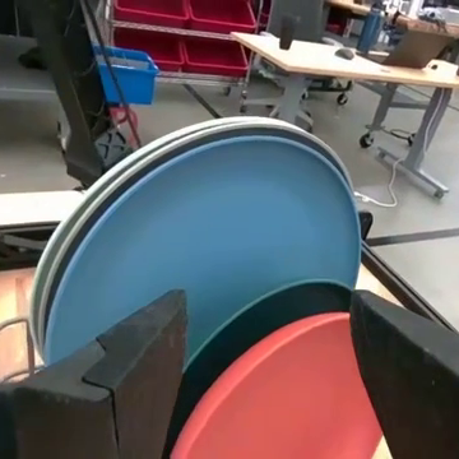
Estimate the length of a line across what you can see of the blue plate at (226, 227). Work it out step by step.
True size: about 22.2 cm
Edges: (53, 301), (347, 181)
Size in pixels = sqrt((347 - 53)^2 + (301 - 181)^2) = 318 px
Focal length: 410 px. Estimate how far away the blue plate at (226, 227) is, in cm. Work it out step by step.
Depth = focal length * true size / size in pixels = 410 * 22.2 / 318 = 28.6 cm
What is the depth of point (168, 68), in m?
3.198
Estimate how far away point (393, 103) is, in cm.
321.2
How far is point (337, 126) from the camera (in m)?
3.565
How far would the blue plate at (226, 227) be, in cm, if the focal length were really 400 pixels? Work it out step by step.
Depth = focal length * true size / size in pixels = 400 * 22.2 / 318 = 27.9 cm
